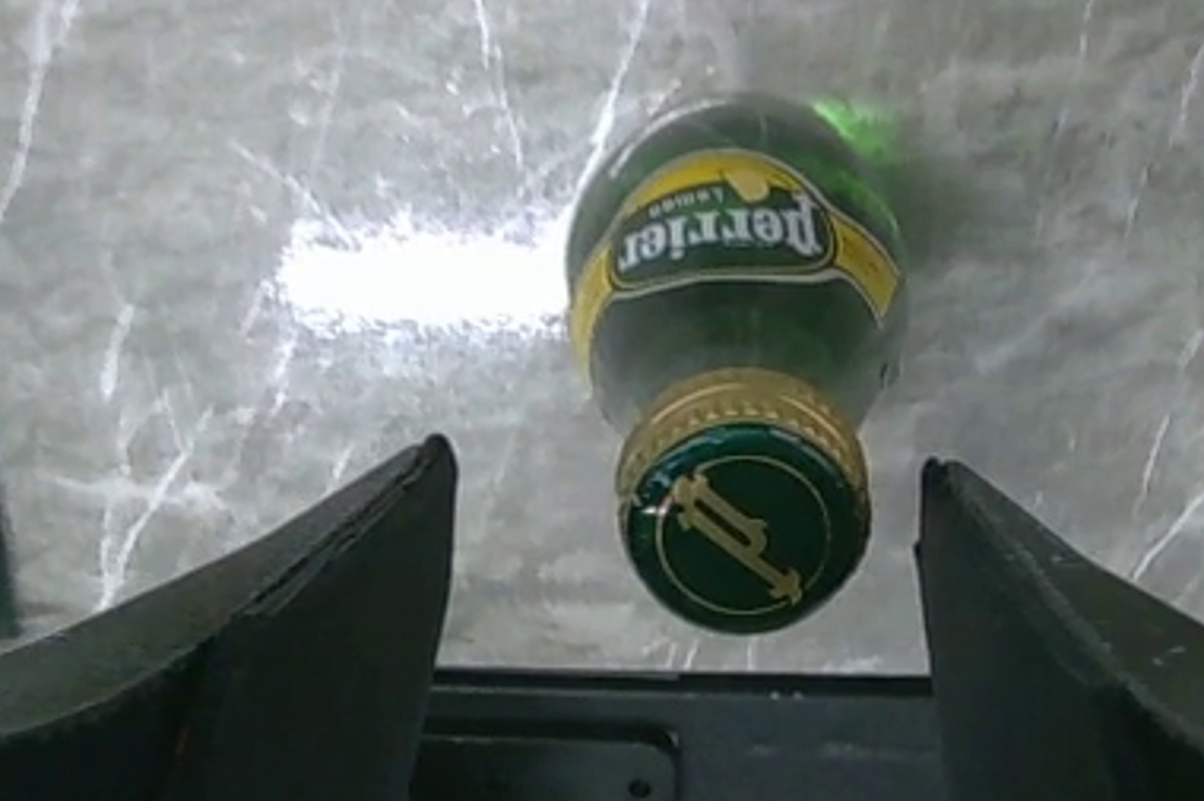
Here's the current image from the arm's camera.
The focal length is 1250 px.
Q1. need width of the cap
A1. It measures about 0.026 m.

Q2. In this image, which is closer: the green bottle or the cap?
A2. The cap is closer.

